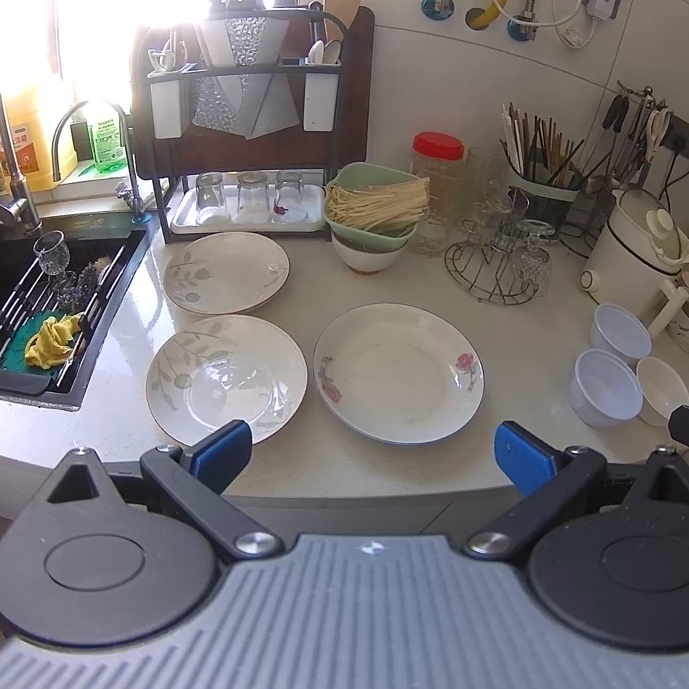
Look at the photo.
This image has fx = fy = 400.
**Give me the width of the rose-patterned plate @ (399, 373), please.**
about 20.3 cm

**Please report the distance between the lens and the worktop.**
about 52.8 cm

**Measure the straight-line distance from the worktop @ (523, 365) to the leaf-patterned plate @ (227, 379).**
about 39.2 cm

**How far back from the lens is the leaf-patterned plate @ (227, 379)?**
about 44.3 cm

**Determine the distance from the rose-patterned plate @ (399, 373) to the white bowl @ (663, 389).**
about 44.4 cm

